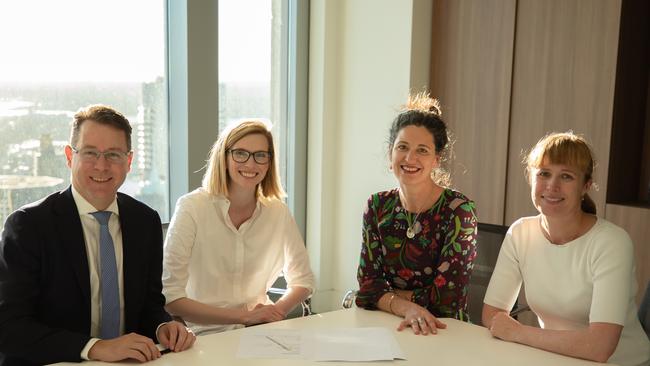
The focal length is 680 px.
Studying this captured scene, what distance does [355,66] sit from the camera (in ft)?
14.4

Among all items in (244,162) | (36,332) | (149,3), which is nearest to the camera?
(36,332)

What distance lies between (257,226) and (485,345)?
1.04 m

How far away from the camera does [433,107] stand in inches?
105

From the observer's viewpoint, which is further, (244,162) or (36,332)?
(244,162)

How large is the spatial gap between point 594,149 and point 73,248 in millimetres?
2535

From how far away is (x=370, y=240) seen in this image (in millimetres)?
2510

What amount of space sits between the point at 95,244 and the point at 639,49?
2763 millimetres

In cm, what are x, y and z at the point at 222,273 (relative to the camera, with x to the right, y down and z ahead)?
(-39, 35, 260)

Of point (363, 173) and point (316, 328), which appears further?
point (363, 173)

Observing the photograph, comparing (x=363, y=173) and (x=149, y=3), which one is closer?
(x=149, y=3)

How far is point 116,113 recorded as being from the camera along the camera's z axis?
213cm

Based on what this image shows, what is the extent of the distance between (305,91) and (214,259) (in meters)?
2.17

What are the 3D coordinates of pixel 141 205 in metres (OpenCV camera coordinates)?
(-0.61, 0.07, 2.23)

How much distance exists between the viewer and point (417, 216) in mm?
2467

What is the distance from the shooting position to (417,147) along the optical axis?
8.27 ft

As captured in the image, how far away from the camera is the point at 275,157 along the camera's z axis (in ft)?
8.80

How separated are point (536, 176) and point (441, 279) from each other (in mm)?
486

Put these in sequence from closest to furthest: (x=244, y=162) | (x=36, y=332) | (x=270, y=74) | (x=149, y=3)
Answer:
(x=36, y=332)
(x=244, y=162)
(x=149, y=3)
(x=270, y=74)

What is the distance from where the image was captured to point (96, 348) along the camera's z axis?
1.76 m

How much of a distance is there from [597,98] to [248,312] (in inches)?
81.5

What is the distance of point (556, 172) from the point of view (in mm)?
2174

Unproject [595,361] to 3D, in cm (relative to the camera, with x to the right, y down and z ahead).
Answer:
(76, 50, 189)
